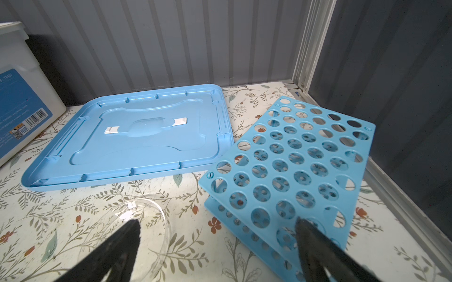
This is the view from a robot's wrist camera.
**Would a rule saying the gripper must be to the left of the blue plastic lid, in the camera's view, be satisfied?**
no

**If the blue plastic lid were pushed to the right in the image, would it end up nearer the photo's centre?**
yes

